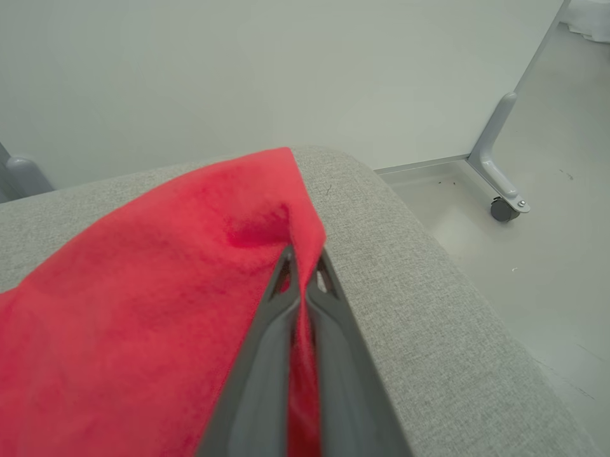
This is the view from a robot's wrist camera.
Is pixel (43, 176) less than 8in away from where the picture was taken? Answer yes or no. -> No
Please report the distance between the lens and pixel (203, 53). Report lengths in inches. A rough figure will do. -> That's 18in.
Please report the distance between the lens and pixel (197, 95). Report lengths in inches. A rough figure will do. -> About 20in.
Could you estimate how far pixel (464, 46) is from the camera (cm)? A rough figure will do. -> It's roughly 59cm from the lens.
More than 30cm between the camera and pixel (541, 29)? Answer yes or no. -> Yes
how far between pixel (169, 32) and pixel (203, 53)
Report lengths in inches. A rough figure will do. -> Estimated: 2in.
